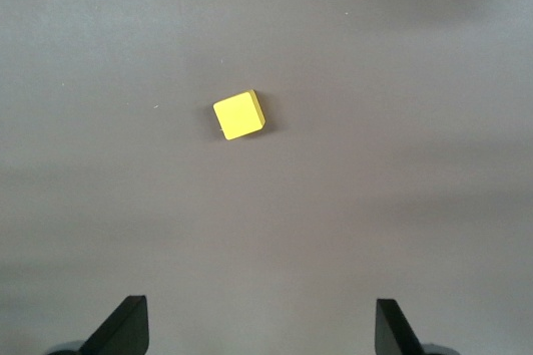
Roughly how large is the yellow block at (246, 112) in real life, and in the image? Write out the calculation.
True size ≈ 5.7 cm
Edge pixels: (219, 123), (262, 107)
Apparent size = √((262 - 219)² + (123 - 107)²) = 46 px
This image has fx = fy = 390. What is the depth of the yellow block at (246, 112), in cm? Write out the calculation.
Distance = focal length × true size / apparent size = 390 × 5.7 / 46 = 48.3 cm
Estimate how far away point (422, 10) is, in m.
0.494
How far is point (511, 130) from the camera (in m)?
0.532
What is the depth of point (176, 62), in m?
0.520
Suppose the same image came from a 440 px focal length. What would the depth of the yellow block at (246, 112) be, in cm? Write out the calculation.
Distance = focal length × true size / apparent size = 440 × 5.7 / 46 = 54.5 cm
